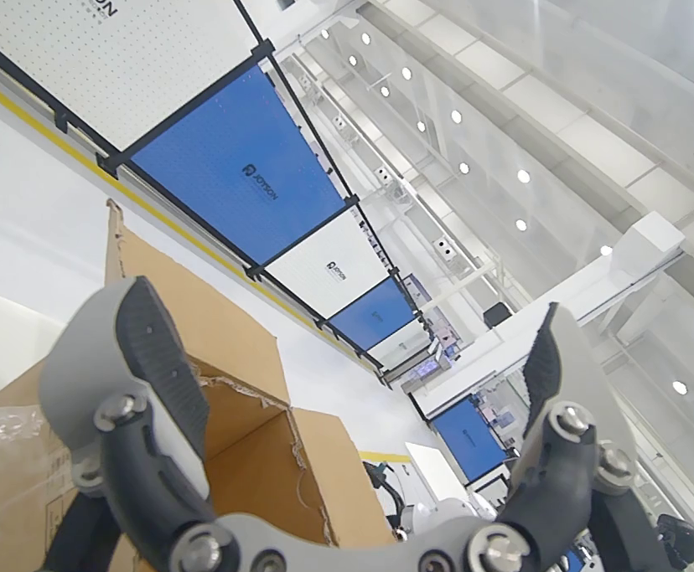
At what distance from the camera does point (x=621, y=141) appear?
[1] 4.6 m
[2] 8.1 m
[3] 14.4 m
[2]
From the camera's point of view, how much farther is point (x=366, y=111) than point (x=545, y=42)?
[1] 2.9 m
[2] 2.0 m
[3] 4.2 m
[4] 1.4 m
[1]
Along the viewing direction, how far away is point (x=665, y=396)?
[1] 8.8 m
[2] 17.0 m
[1]
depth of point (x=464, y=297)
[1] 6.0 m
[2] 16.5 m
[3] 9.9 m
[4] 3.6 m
[3]
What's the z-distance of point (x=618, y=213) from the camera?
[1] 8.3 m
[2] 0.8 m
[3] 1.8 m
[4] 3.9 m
[1]
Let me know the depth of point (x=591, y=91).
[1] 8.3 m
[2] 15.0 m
[1]
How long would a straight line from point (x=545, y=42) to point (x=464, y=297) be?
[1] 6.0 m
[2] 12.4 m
[1]
